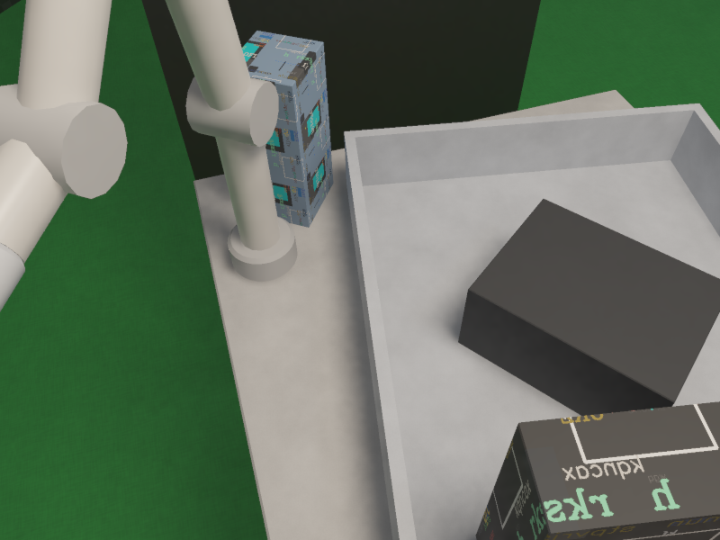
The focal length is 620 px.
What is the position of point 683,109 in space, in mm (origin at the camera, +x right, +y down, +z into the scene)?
(359, -178, 691)

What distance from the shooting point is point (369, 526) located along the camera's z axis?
485 mm

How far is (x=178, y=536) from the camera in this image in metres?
1.375

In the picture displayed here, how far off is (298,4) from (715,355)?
68.0cm

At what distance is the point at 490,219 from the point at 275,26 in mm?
439

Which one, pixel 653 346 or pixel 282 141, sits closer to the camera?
pixel 653 346

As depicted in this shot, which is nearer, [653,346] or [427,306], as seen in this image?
[653,346]

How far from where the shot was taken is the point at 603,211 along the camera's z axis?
2.274 feet

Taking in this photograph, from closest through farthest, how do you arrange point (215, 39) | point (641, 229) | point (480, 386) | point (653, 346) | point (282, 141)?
point (215, 39) → point (653, 346) → point (480, 386) → point (282, 141) → point (641, 229)

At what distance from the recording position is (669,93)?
2383 mm

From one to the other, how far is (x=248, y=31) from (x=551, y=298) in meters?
0.601

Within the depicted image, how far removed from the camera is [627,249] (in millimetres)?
547

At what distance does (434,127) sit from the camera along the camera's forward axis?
679mm

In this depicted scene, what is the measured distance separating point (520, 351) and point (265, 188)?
0.269 meters

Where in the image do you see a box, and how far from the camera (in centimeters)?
(589, 314), 50.3 centimeters

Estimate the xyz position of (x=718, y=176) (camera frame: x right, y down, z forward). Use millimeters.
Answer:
(379, -99, 658)

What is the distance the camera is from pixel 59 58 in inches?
12.60

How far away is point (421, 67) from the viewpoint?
1011 mm
